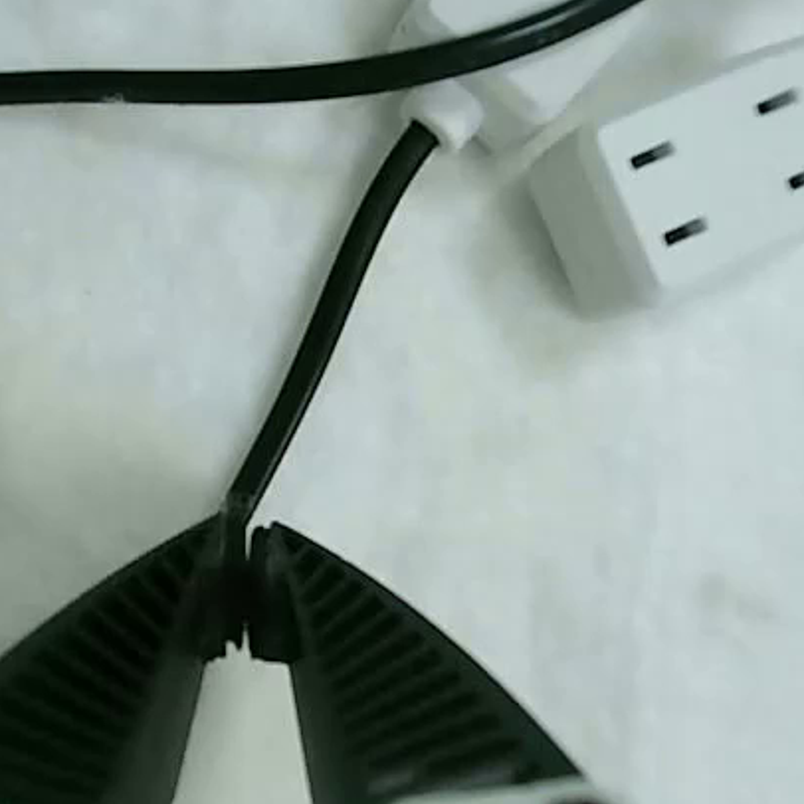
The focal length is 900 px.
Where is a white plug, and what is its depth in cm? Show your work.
Position in the image: (662, 197)
Edge pixels: (685, 90), (759, 259)
Apparent span = √((759 - 685)² + (259 - 90)²) = 184 px
True span ≈ 2.6 cm
Depth = focal length × true span / apparent span = 900 × 2.6 / 184 = 12.7 cm
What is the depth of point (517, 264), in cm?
14.5
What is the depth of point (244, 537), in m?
0.13
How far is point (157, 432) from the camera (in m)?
0.14
